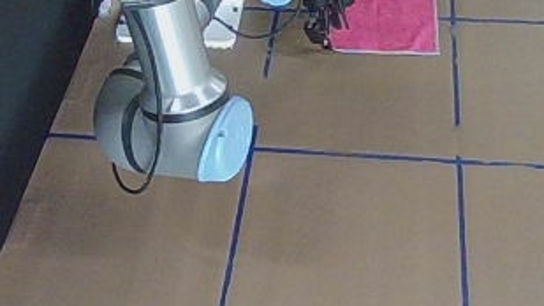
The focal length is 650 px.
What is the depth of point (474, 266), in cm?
111.0
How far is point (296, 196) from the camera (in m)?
1.191
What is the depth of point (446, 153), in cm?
124.7
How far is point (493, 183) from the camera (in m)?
1.211
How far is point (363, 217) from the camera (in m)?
1.166
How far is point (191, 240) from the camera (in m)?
1.139
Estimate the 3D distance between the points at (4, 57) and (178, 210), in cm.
47.5
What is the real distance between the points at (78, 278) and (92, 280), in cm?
2.5
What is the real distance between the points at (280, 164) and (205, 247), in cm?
21.6
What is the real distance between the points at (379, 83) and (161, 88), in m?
0.628
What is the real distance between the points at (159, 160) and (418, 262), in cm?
48.6
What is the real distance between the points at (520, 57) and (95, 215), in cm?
92.1
